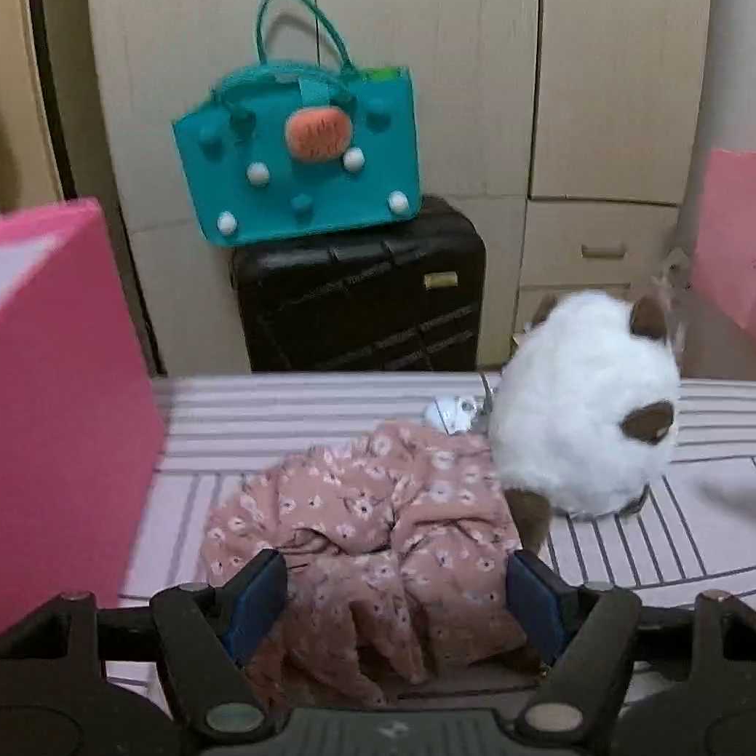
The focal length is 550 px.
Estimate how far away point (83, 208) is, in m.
0.15
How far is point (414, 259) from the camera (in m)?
0.70
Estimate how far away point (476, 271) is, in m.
0.74
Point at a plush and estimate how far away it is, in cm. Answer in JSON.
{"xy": [589, 393], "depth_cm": 16.5}
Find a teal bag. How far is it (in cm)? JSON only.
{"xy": [289, 150], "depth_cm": 58.2}
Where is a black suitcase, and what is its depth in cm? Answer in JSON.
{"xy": [370, 298], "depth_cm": 72.7}
